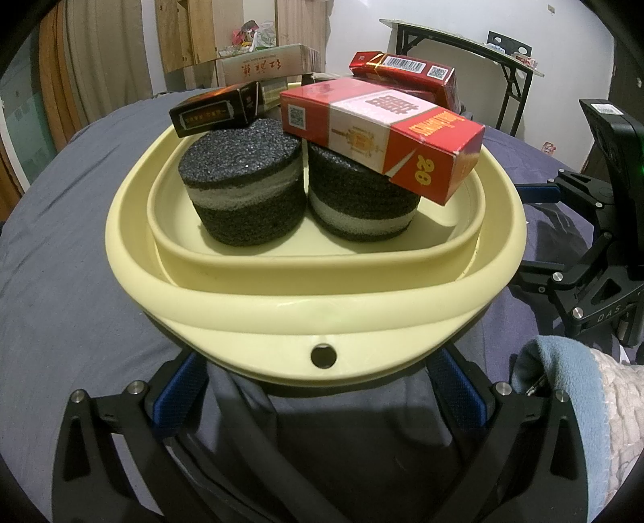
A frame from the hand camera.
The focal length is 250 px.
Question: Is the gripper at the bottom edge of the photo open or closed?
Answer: The gripper is open.

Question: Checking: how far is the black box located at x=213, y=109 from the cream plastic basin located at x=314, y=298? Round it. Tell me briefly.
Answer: Approximately 13 cm.

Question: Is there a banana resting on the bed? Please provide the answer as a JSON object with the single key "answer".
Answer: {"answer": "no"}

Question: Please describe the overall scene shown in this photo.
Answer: A pale yellow plastic basin sits on a surface covered with dark grey-blue fabric, holding two dark grey sponge-like pieces with light bands and several small boxes, some of them red. Black gripper jaws appear at the bottom, and another black mechanical device is visible on the right. In the background there are curtains, a white wall and a table with black legs.

